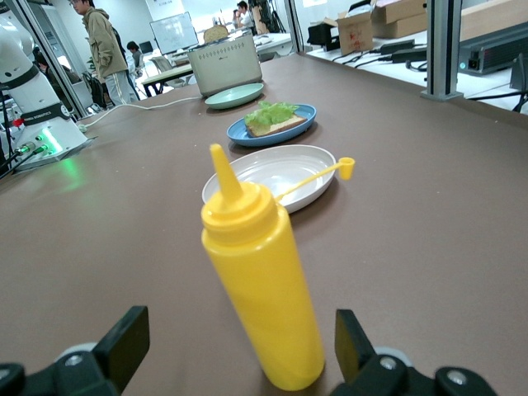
[INFO] fingertip distance (the bottle at pixel x=248, y=241): 0.04 m
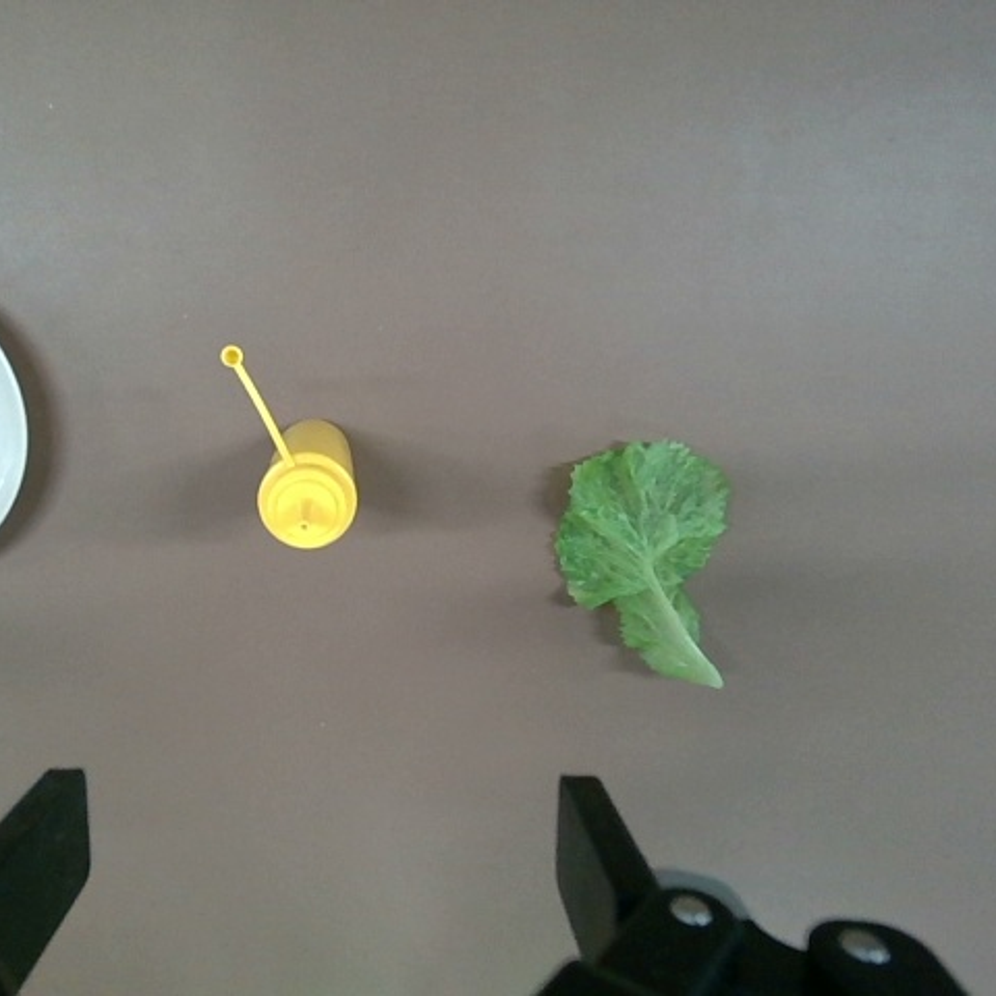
[INFO] fingertip distance (the green lettuce leaf at pixel x=648, y=509): 0.40 m
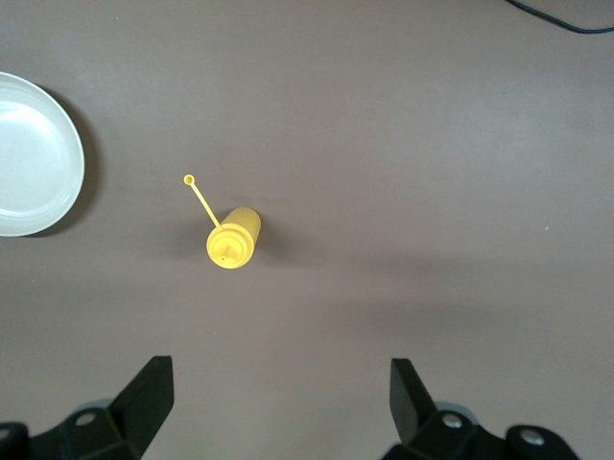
[INFO] fingertip distance (the yellow plastic squeeze bottle at pixel x=231, y=241): 0.22 m
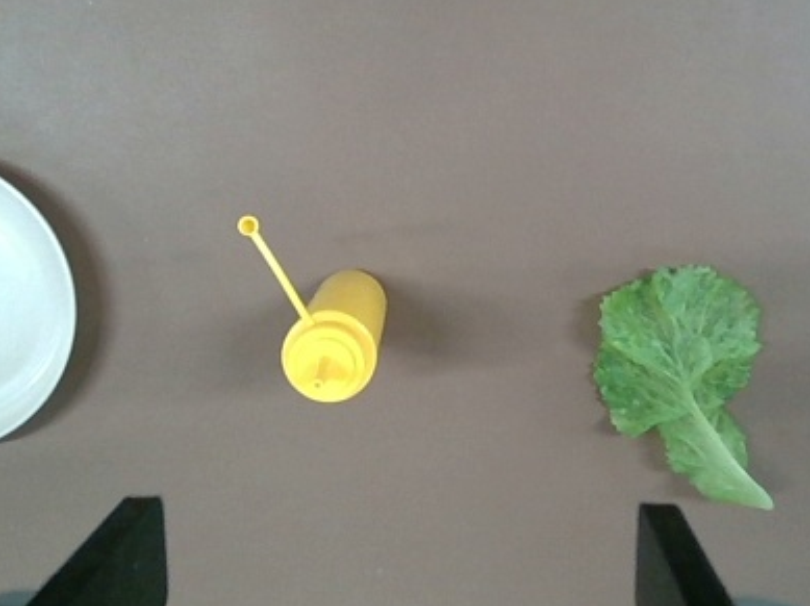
[INFO] fingertip distance (the leaf at pixel x=679, y=344): 0.40 m
